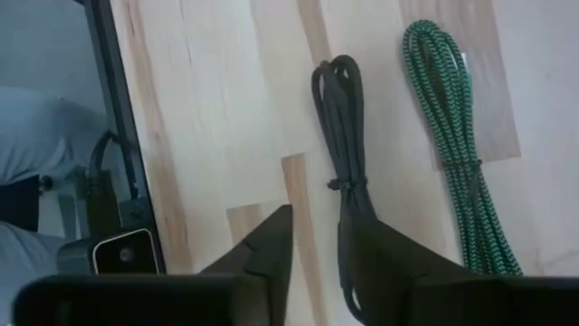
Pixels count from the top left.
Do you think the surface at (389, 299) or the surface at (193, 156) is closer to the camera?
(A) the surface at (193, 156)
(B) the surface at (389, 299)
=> (B) the surface at (389, 299)
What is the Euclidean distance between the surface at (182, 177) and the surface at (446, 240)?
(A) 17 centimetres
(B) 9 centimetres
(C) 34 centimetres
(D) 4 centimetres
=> (A) 17 centimetres
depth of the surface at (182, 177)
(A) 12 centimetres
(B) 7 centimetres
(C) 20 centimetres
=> (C) 20 centimetres
